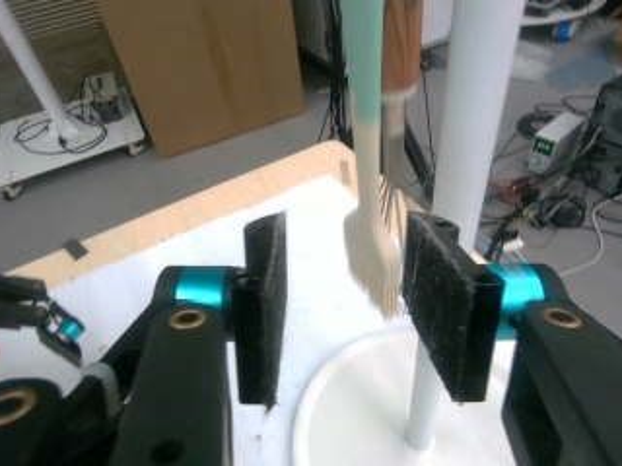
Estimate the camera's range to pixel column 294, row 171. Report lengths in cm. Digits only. 67
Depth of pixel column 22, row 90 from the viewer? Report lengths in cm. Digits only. 214
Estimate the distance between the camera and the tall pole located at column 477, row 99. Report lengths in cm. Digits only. 13
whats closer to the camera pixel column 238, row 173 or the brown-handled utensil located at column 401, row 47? brown-handled utensil located at column 401, row 47
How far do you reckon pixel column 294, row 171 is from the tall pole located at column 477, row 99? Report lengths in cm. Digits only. 55
